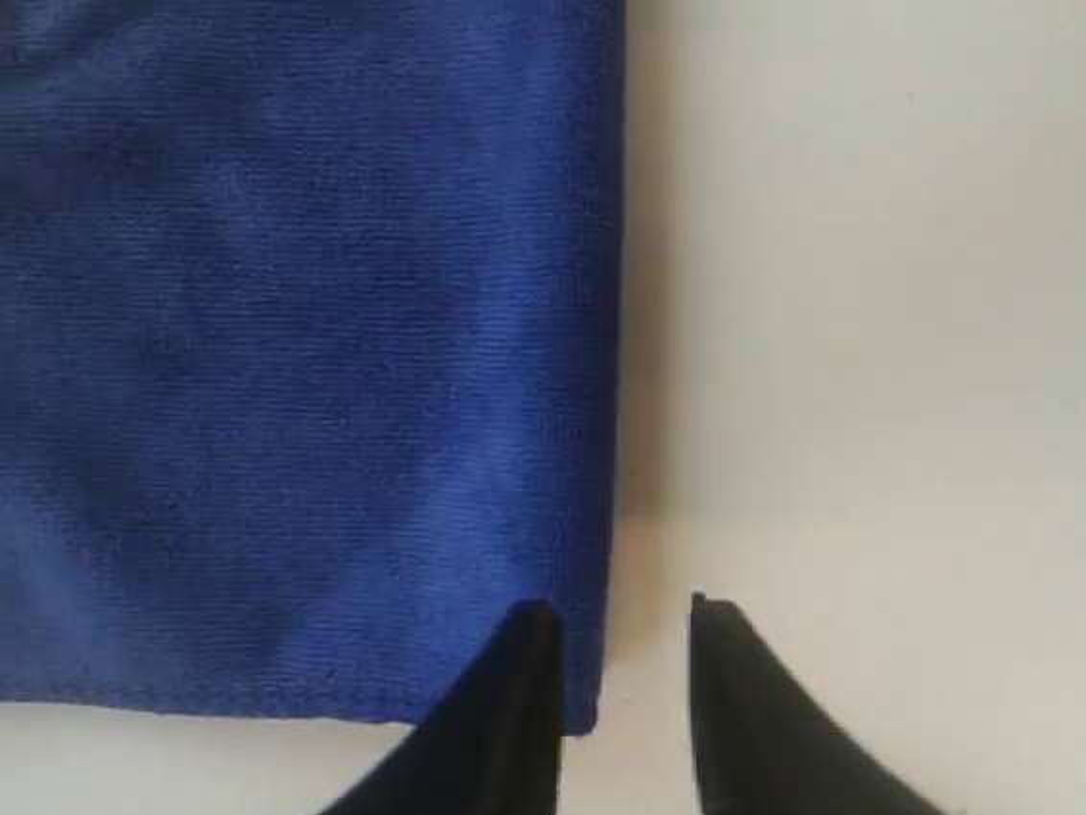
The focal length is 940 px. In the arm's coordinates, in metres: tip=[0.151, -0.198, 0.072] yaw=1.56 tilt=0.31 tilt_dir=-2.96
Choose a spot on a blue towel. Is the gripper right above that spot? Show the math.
Blue towel: at (309, 231)
Going straight down, the gripper lands at: (636, 571)
Offset right in the picture ≈ -0.059 m
Offset up in the picture ≈ 0.061 m
Picture right, in the arm's axes = (cos(yaw), sin(yaw)) = (cos(1.56), sin(1.56)) = (0.011, 1.000)
Picture up, in the arm's axes = (-sin(yaw), cos(yaw)) = (-1.000, 0.011)
Move = offset right × picture right + offset up × picture up = -0.059 × (0.011, 1.000) + 0.061 × (-1.000, 0.011) = (-0.062, -0.058) m
Target = tip + move = (0.151, -0.198) + (-0.062, -0.058) = (0.089, -0.256) m
Distance to move = √((-0.062)² + (-0.058)²) = 0.085 m
Lined up (within 0.02 m)? 0.085 ≥ 0.02, so no
